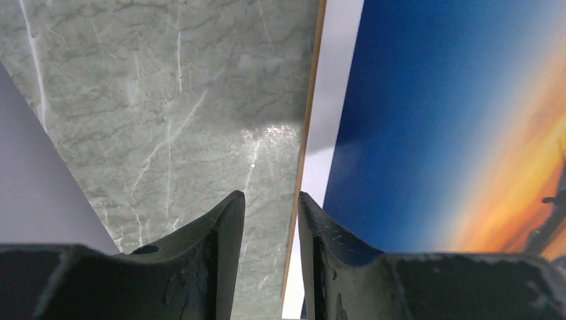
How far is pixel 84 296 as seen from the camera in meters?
0.035

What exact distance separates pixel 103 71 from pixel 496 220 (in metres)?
0.266

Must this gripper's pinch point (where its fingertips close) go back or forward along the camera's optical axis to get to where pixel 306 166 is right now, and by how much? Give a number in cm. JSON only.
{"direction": "forward", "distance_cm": 3.1}

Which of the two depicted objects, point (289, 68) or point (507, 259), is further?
point (289, 68)

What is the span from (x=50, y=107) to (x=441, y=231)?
267mm

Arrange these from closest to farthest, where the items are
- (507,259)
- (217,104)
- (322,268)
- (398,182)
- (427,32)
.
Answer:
(507,259) < (322,268) < (427,32) < (217,104) < (398,182)

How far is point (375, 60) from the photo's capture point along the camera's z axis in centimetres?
14.5

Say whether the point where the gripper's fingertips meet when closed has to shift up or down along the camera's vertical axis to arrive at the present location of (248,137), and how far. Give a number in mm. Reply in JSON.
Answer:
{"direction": "up", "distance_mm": 32}

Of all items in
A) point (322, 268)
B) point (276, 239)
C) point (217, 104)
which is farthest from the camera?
point (276, 239)

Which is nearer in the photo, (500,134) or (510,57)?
(510,57)

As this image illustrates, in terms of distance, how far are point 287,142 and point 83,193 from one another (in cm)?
15.0

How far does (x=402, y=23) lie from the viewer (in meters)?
0.136

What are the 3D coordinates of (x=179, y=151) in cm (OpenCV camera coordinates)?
(-6.5, -0.6, 18.0)

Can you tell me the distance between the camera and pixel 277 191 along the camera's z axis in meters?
0.195

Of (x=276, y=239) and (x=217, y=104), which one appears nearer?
(x=217, y=104)

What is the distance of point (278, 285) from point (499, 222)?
0.176 meters

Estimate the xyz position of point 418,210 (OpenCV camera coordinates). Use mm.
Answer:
(94, 33, 196)

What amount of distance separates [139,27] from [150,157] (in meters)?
0.077

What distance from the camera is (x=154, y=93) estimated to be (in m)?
0.161

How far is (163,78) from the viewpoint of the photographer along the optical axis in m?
0.156

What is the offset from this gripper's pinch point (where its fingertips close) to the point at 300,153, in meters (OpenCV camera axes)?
(0.017, -0.023, 0.028)

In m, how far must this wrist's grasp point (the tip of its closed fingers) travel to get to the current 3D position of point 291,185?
0.044

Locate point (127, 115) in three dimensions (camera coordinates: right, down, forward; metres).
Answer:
(-0.091, -0.028, 0.168)

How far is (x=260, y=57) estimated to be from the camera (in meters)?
0.148

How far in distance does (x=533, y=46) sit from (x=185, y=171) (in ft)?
0.665

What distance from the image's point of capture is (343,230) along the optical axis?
9.3cm

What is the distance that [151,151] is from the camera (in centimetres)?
18.1
